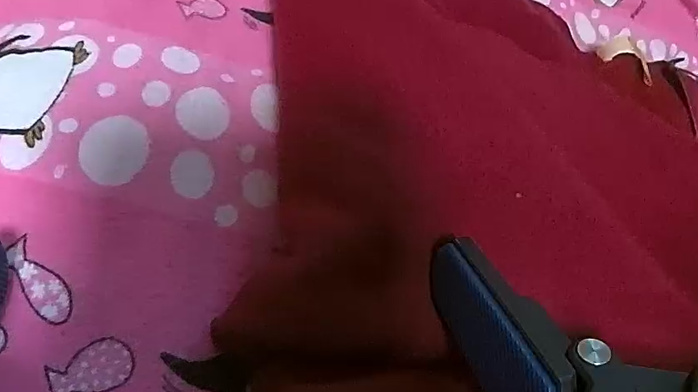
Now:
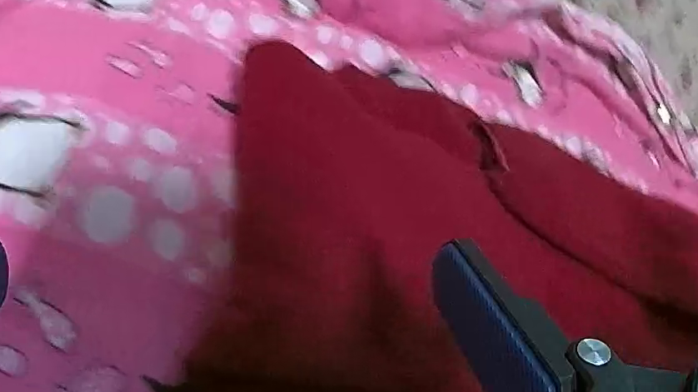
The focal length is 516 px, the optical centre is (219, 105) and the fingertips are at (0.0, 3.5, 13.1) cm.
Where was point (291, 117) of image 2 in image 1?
[334, 18]
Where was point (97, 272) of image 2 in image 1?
[102, 220]
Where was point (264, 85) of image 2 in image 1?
out of view
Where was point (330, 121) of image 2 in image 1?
[382, 20]
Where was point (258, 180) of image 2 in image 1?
[298, 96]
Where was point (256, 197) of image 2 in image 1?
[296, 117]
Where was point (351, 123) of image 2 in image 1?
[408, 20]
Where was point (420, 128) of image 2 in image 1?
[490, 24]
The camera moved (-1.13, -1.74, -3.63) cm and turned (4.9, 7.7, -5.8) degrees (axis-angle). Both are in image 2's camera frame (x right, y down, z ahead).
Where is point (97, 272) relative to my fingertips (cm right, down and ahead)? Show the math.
In image 1: (102, 220)
Lens distortion: small
With the camera's turn undone = (102, 220) rotated by (-4.9, -7.7, 5.8) degrees = (8, 256)
Disparity in x = 8 - 97 = -89 px
Pixels from centre = 8 - 219 = -211 px
Depth = (focal length · move right - pixels from centre · move ahead) / disparity = (516 · (-1.13) - (-211) · (-3.63)) / (-89) = (-583.08 - 765.93) / (-89) = -1349.01 / (-89) = 15.2 cm
Right of the camera ≈ -3.8 cm
Down from the camera ≈ 5.2 cm
Offset = (right, down, depth) - fingertips = (-3.8, 5.2, 15.2) - (0.0, 3.5, 13.1) = (-3.8, 1.7, 2.1) cm
Would the fingertips close on that exact spot? no
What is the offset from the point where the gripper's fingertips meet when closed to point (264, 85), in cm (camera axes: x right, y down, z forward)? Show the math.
In image 1: out of view, so can't triangulate
Estimated depth ≈ 21.0 cm
Right of the camera = (x - centre x) · depth / focal length = (264 - 219) · 21.0 / 516 = 1.8 cm
Down from the camera = (y - centre y) · depth / focal length = (85 - 105) · 21.0 / 516 = -0.8 cm
Offset = (right, down, depth) - fingertips = (1.8, -0.8, 21.0) - (0.0, 3.5, 13.1) = (1.8, -4.3, 7.9) cm
Would the fingertips close on that exact spot? no
